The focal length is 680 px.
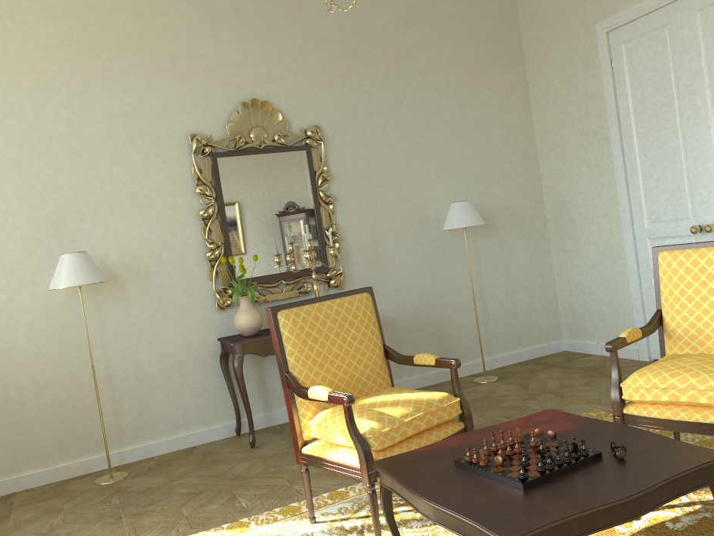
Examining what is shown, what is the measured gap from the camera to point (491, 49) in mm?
6306

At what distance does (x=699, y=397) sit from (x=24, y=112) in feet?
14.8

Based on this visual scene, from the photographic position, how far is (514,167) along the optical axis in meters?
6.38

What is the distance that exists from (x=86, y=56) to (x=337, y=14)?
204cm

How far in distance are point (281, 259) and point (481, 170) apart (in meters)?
2.11

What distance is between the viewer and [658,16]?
5.03 metres

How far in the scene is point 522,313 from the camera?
6.37 m

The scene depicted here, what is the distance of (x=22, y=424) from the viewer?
470 centimetres

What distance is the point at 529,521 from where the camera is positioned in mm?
1897

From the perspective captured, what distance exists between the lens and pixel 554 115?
20.3ft

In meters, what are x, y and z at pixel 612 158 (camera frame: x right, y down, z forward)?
(2.14, -0.91, 5.64)

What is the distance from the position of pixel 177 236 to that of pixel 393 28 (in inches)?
102

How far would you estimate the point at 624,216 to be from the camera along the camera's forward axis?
559 cm

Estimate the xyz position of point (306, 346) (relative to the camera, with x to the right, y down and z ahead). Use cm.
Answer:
(-25, 39, 335)

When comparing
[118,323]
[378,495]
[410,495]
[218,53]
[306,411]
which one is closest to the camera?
[410,495]

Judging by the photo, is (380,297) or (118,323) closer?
(118,323)

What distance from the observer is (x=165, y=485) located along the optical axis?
4.31m

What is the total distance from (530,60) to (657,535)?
480 centimetres

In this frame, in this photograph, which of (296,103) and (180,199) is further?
(296,103)

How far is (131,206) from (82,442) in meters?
1.72

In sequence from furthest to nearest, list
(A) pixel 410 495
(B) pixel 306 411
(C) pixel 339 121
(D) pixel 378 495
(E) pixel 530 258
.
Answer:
1. (E) pixel 530 258
2. (C) pixel 339 121
3. (D) pixel 378 495
4. (B) pixel 306 411
5. (A) pixel 410 495

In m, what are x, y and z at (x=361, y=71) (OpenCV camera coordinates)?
(0.04, -1.67, 5.77)

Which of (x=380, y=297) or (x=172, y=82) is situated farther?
(x=380, y=297)
